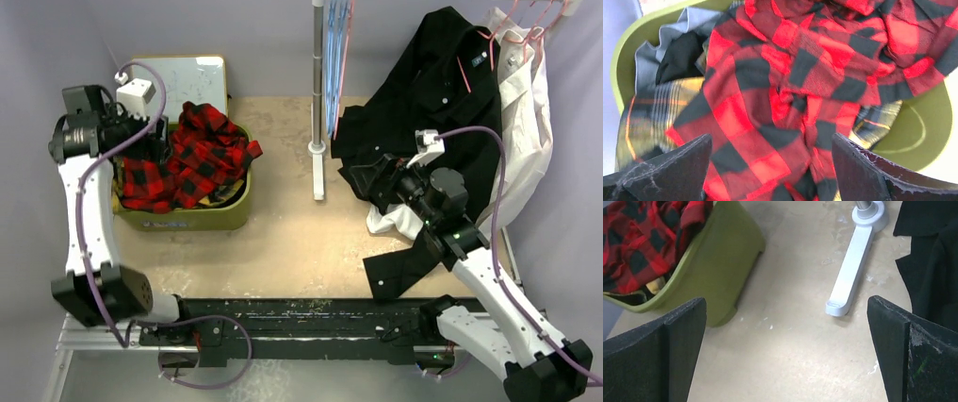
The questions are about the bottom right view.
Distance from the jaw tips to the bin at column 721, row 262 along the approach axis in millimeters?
222 mm
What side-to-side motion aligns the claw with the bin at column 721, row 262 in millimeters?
left by 112 mm
